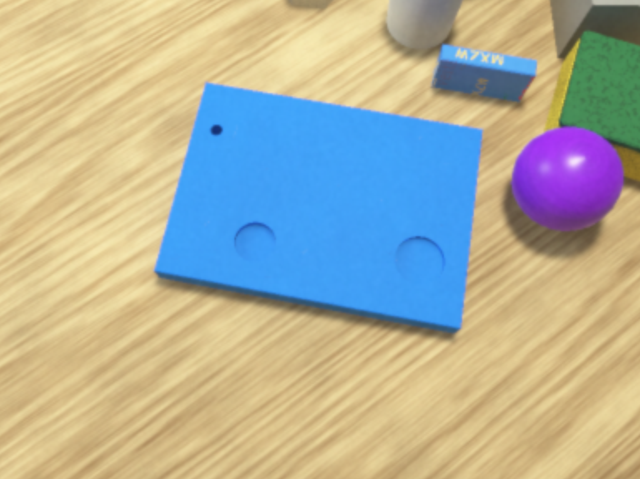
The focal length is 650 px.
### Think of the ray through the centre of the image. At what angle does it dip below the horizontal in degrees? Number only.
72

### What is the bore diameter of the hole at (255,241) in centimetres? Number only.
2.3

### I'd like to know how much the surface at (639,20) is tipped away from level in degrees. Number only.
90

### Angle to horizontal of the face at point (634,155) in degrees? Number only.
89

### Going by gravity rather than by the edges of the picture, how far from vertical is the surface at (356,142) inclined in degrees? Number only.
90

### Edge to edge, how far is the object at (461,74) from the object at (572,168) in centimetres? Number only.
3.6

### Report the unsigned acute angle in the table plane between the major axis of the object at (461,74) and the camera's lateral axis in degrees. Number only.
11

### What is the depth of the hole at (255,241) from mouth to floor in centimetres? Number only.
0.4

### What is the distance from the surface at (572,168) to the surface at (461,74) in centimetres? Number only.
9.4

